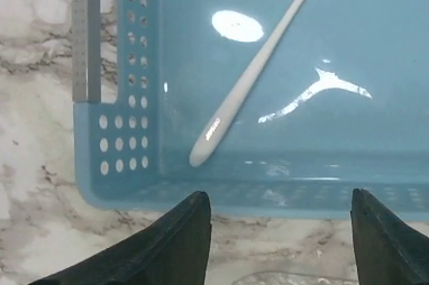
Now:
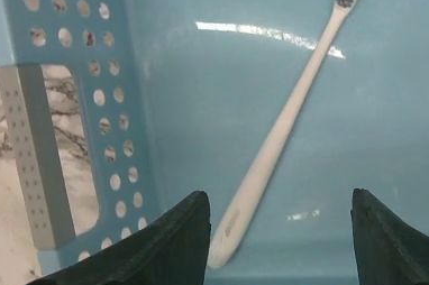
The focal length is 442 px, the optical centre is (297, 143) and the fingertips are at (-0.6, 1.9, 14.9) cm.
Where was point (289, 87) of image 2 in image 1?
[267, 34]
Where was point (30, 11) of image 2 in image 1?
out of view
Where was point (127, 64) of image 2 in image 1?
[153, 2]
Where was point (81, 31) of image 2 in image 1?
out of view
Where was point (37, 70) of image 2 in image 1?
out of view
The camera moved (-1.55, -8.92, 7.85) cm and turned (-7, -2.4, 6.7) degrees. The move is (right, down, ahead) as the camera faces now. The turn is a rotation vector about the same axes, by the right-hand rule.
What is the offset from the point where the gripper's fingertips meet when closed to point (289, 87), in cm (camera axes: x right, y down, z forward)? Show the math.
Match in image 1: (267, 34)
Lens distortion: small
With the camera's turn undone = (267, 34) rotated by (7, 2.4, -6.7) degrees = (269, -21)
Disparity in y = -21 − 87 = -108 px
Pixels from centre = -21 − 143 = -164 px
Depth = (focal length × move down − pixels from centre × move ahead) ÷ disparity = (442 × (-8.92) − (-164) × 7.85) ÷ (-108) = (-3942.64 − (-1287.4)) ÷ (-108) = -2655.24 ÷ (-108) = 24.6 cm
Right of the camera = (x − centre x) × depth ÷ focal length = (289 − 297) × 24.6 ÷ 442 = -0.4 cm
Down from the camera = (y − centre y) × depth ÷ focal length = (87 − 143) × 24.6 ÷ 442 = -3.1 cm
Offset = (right, down, depth) − fingertips = (-0.4, -3.1, 24.6) − (-0.6, 1.9, 14.9) = (0.2, -5.0, 9.7) cm
Would closing now pinch that exact spot? no
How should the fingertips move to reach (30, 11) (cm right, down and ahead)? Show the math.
Match in image 1: out of view, so can't triangulate
Depth by eye ≈ 18.6 cm
Right of the camera ≈ -11.4 cm
Down from the camera ≈ -5.6 cm
Offset = (right, down, depth) − fingertips = (-11.4, -5.6, 18.6) − (-0.6, 1.9, 14.9) = (-10.8, -7.5, 3.7) cm
Would closing now pinch that exact spot? no
